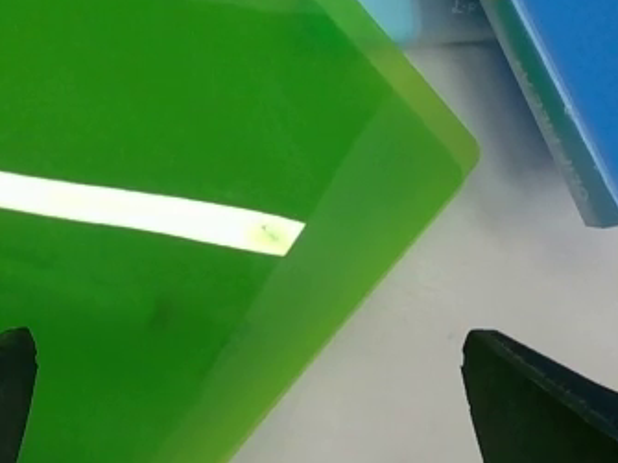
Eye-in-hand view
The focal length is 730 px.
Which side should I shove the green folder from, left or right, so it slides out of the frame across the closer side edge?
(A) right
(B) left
A

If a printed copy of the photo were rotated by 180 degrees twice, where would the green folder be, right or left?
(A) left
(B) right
A

